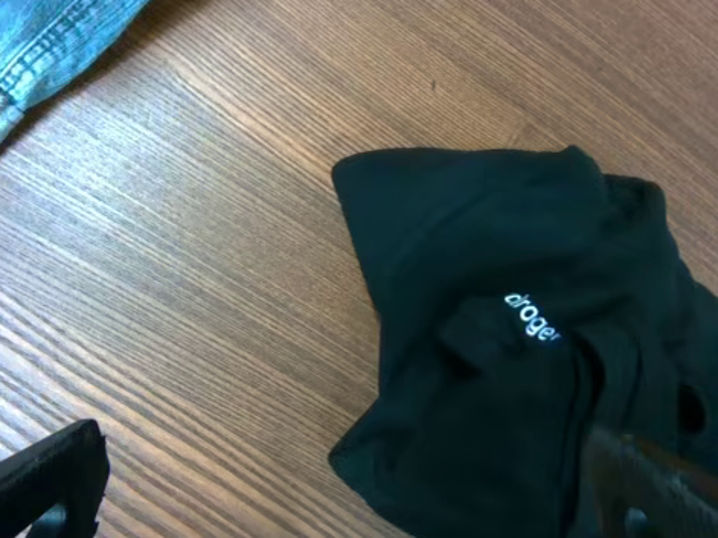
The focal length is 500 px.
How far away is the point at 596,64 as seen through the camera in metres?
0.29

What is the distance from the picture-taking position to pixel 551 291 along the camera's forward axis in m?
0.23

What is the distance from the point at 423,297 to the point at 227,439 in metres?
0.11

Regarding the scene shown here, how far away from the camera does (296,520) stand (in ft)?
0.77

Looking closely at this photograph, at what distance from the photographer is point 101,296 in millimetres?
222

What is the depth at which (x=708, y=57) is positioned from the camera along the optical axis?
30.4 cm

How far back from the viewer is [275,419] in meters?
0.23

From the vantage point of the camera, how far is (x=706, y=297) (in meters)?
0.27

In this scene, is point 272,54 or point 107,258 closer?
point 107,258

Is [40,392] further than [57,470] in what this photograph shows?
Yes

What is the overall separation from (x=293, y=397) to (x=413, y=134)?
0.15m

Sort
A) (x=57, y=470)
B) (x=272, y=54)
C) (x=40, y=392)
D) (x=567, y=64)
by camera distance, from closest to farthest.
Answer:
(x=57, y=470) → (x=40, y=392) → (x=272, y=54) → (x=567, y=64)

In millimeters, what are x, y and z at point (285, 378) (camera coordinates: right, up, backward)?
(-35, -53, -237)

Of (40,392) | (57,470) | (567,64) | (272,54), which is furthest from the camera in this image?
(567,64)

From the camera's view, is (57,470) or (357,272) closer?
(57,470)

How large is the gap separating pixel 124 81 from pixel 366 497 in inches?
8.81

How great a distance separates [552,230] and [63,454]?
0.21 m

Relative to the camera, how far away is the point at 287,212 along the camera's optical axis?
0.24 meters

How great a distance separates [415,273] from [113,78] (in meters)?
0.17

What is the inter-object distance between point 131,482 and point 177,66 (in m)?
0.20

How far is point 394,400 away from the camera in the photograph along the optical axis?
0.745 ft

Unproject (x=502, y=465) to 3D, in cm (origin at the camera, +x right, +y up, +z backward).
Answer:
(6.5, -8.9, -22.4)

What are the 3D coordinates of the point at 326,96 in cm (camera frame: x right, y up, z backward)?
(-1.6, 8.7, -25.1)
